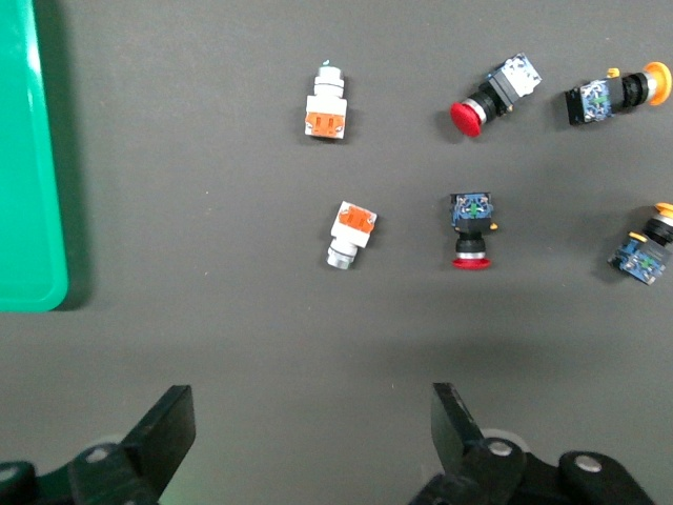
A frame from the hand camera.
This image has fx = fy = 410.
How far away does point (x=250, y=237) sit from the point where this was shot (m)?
0.432 m or so.
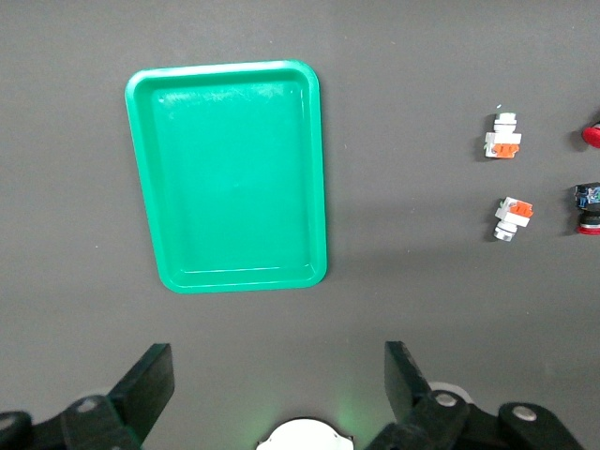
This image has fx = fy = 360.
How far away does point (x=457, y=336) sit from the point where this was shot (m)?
0.634 m or so.
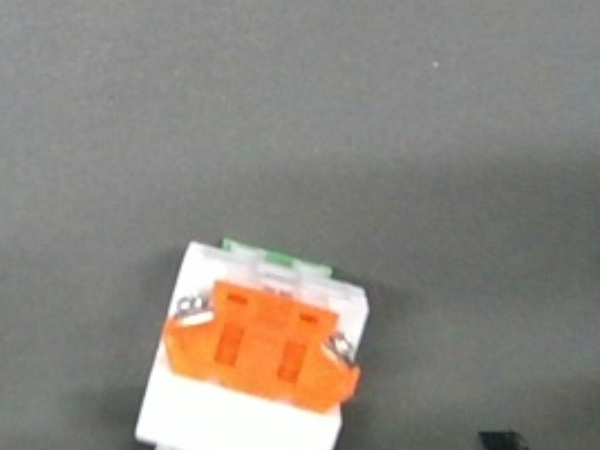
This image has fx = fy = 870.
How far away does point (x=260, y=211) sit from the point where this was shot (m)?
0.183 m or so.
